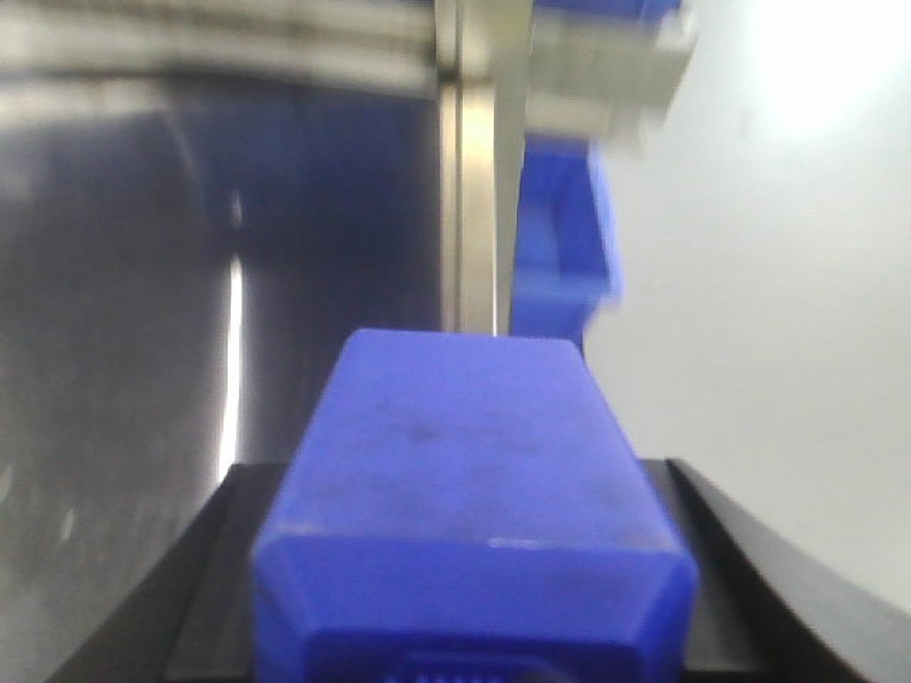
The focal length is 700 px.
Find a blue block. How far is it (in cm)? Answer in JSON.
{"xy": [470, 527], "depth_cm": 7.2}
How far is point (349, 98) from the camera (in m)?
0.49
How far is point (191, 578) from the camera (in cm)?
8.4
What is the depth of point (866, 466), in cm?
107.9
